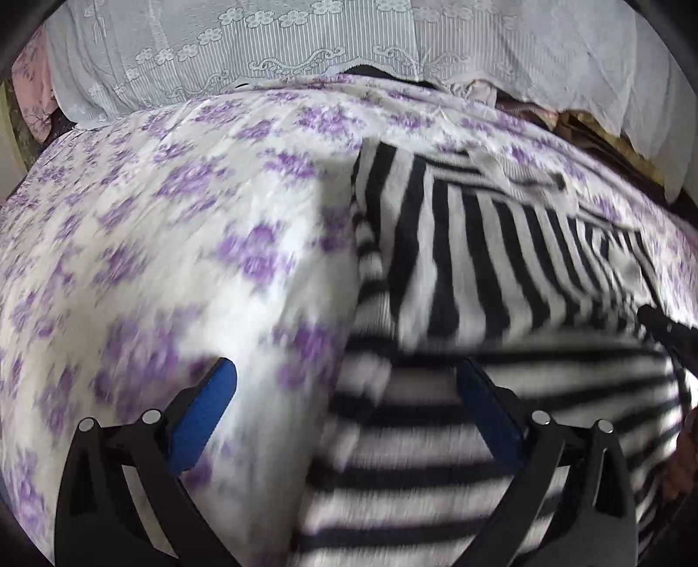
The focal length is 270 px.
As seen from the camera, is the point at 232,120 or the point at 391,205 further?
the point at 232,120

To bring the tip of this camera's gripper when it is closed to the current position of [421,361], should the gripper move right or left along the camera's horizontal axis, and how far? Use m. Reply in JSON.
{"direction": "right", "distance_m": 0.035}

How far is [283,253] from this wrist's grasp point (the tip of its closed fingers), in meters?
0.071

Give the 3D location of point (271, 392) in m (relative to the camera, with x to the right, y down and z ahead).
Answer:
(-0.033, 0.047, 0.111)

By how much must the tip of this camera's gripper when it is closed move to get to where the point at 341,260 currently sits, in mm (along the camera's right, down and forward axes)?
(-2, -50, 32)

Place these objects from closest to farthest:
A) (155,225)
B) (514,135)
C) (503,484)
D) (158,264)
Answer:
(503,484), (158,264), (155,225), (514,135)

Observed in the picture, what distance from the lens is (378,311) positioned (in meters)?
0.122

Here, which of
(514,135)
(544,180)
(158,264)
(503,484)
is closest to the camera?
(503,484)

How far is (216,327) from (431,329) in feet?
0.331

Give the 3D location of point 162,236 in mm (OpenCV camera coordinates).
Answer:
(-122, -33, 147)

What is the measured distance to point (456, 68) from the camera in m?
0.326

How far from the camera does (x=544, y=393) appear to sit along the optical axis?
4.08 inches

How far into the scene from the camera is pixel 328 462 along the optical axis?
0.088 metres

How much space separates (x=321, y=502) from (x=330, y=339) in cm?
7.8

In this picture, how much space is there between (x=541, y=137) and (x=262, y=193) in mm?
379

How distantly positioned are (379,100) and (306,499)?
0.404m

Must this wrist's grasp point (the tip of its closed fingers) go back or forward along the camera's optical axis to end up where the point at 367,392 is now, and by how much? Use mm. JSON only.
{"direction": "back", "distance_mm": 25}

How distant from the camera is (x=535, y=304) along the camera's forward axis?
4.69 inches

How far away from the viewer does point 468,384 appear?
96mm

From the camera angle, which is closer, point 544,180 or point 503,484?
point 503,484

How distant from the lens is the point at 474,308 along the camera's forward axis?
0.122 m

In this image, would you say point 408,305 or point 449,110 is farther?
point 449,110

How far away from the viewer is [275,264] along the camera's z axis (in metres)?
0.151

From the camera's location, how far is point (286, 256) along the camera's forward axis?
15.7 cm

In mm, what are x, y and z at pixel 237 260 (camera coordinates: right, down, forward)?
(-61, -15, 143)

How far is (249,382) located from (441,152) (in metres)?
0.270

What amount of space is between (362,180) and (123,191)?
9.22 inches
